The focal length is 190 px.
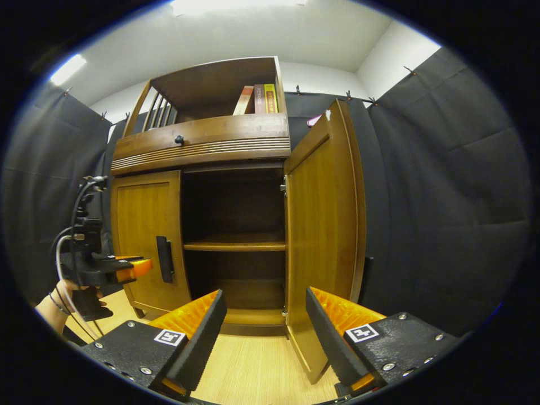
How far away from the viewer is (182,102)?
30.72 inches

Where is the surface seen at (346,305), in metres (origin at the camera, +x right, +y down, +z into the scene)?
(0.056, 0.082, 0.099)

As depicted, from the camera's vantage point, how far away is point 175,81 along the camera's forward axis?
588 millimetres

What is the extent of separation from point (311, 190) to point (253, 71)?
0.761m

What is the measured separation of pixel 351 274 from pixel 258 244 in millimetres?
343

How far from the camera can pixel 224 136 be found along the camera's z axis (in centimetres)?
42.4

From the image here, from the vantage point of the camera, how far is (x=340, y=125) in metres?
0.146

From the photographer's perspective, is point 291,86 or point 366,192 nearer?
point 366,192

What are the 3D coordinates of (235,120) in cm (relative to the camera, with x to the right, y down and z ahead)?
(-8.8, -25.2, 43.2)

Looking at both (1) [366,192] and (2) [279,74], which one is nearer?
(2) [279,74]

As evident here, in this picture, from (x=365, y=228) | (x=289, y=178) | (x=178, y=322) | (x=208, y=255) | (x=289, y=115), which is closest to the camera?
(x=178, y=322)

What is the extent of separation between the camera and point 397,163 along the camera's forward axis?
0.805 metres

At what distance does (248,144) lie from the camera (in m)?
0.421

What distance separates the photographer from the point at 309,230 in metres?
0.273

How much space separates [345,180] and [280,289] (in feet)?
2.241

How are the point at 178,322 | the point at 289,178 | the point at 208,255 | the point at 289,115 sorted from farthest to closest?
1. the point at 289,115
2. the point at 208,255
3. the point at 289,178
4. the point at 178,322

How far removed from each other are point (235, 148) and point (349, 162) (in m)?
0.335

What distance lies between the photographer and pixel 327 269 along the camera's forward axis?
0.190 m

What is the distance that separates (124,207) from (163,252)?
0.221 m

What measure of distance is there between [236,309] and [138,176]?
1.910 ft

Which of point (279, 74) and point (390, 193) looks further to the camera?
point (390, 193)

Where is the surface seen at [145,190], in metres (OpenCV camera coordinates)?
(-0.351, -0.041, 0.421)

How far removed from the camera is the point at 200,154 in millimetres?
417
